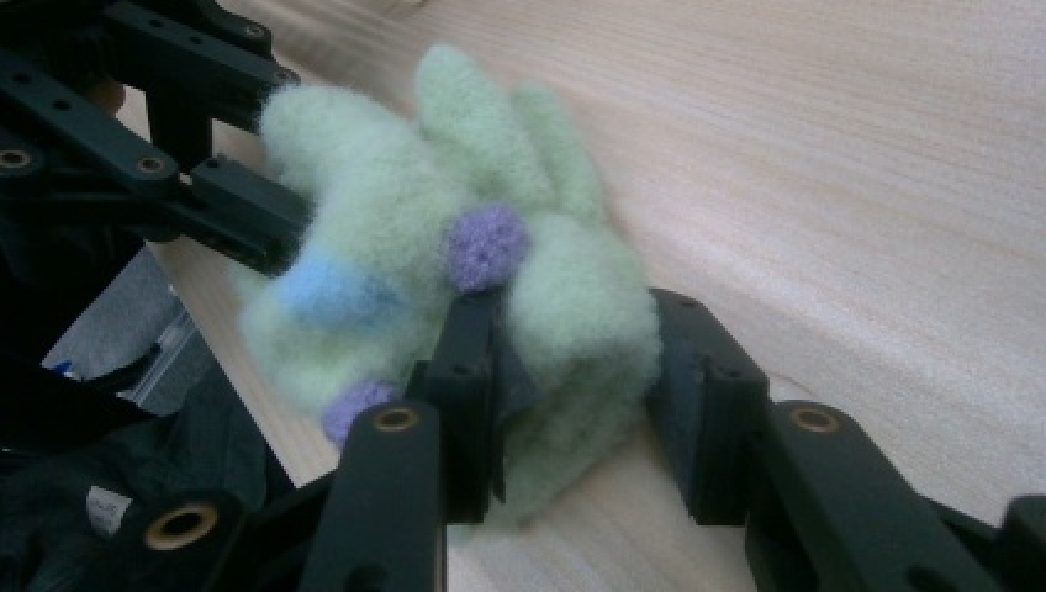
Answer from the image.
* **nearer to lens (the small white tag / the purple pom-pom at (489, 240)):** The purple pom-pom.
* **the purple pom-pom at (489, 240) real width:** 1.3 cm.
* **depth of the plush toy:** 9.3 cm.
